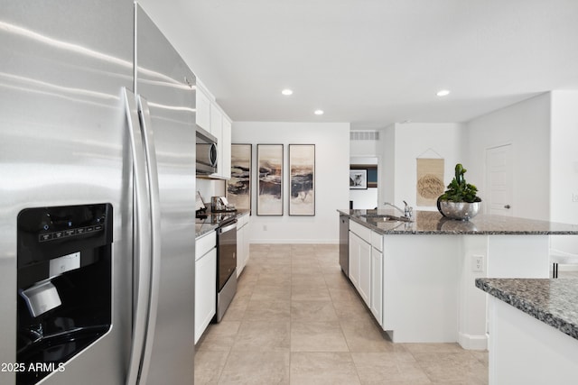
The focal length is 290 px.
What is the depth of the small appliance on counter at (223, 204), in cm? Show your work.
Opposite edges: (210, 210), (236, 209)
Real size ≈ 36.1 cm
Size in the image = √((236 − 210)² + (210 − 209)²) = 26 px
Distance from the camera = focal length × real size / size in the image = 290 × 36.1 / 26 = 402.7 cm
